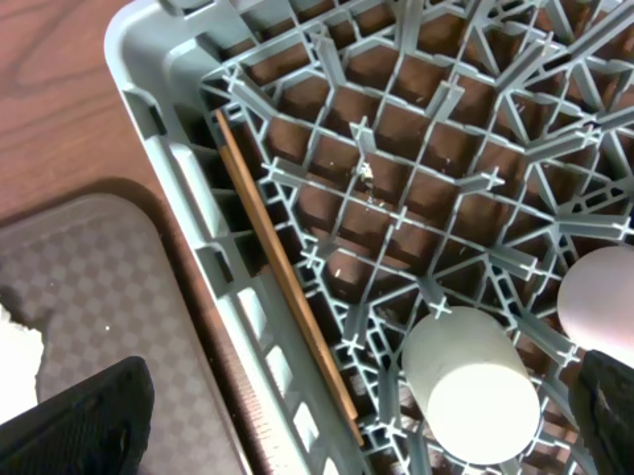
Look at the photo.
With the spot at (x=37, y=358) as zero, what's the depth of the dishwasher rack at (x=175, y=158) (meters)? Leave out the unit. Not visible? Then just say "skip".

-0.113

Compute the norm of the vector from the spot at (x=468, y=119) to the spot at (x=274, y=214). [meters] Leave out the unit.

0.159

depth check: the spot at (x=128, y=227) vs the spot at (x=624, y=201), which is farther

spot at (x=128, y=227)

